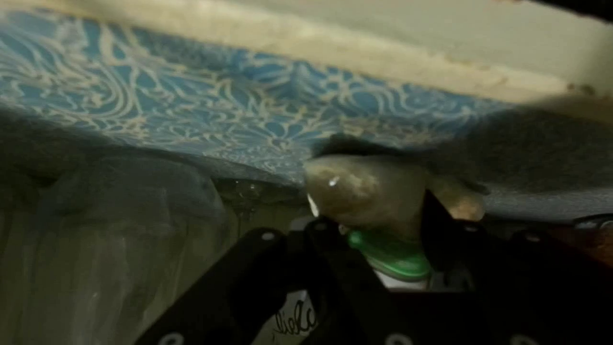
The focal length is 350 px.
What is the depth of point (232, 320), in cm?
8.4
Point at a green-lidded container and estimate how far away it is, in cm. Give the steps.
Pixel: (394, 257)
Opposite edges: (383, 273), (393, 236)
Span in pixels = √((393 - 383)² + (273 - 236)²) = 38 px
Physical span ≈ 1.6 cm
Distance from the camera = focal length × physical span / span in pixels = 350 × 1.6 / 38 = 14.7 cm
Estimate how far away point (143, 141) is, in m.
0.15
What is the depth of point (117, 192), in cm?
16.0
